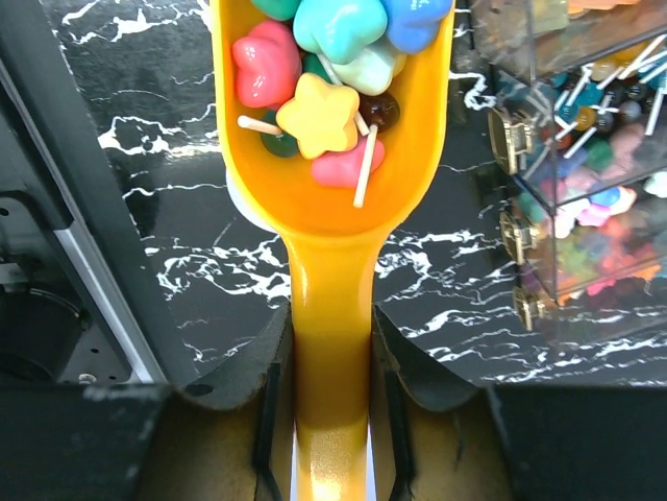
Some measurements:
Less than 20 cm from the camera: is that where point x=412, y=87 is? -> yes
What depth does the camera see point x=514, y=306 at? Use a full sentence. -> The depth of point x=514, y=306 is 38.0 cm.
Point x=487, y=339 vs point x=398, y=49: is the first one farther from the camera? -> yes
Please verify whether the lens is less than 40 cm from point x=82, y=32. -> yes
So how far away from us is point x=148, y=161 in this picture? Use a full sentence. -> From the lens, point x=148, y=161 is about 25.4 cm away.
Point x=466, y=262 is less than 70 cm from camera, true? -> yes
